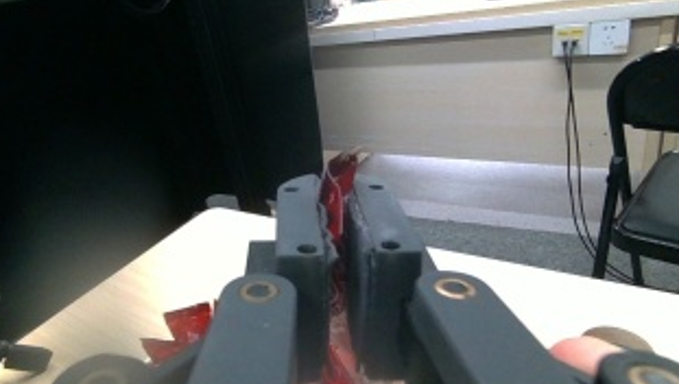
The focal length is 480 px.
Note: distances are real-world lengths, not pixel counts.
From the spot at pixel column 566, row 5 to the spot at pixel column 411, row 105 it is 2 ft.
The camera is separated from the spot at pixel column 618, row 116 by 3 ft.
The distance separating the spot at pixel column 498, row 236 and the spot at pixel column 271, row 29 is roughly 3 ft.
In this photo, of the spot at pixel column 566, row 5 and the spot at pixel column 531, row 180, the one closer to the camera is the spot at pixel column 566, row 5.
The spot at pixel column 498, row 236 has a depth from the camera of 6 ft.
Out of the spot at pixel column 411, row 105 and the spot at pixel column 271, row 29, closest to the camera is the spot at pixel column 271, row 29.
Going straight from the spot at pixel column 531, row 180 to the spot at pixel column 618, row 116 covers 4 ft.
